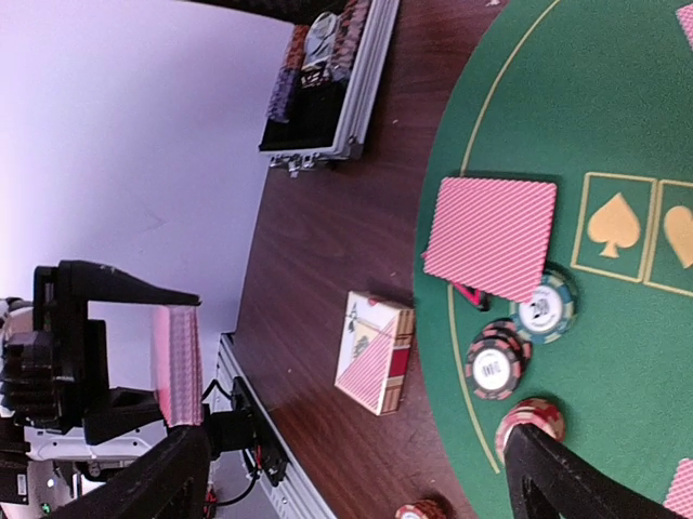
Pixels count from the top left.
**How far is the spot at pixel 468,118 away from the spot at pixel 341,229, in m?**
0.176 metres

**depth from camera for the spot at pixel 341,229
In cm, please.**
37.8 centimetres

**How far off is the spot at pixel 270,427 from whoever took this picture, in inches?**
18.9 inches

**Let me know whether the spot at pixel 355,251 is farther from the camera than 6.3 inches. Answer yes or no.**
Yes

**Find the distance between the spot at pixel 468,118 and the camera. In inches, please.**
9.9 inches

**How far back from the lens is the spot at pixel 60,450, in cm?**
31.3 centimetres

